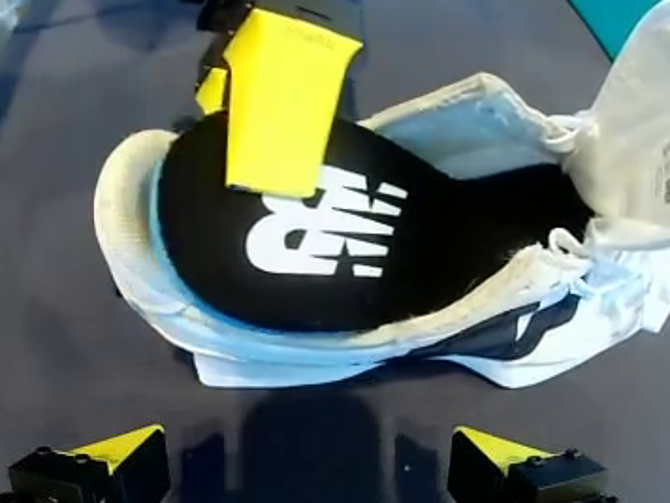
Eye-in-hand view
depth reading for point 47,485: 5.3 cm
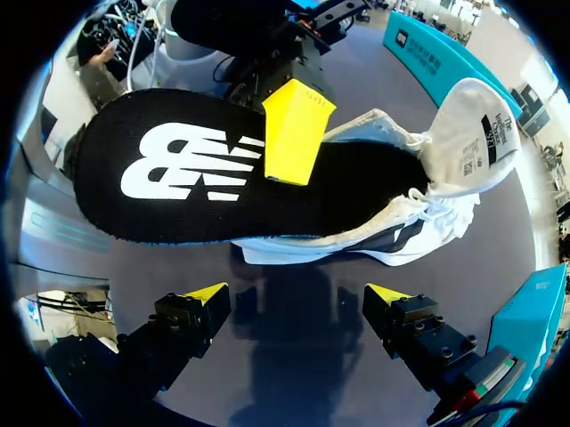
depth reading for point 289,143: 6.8 cm
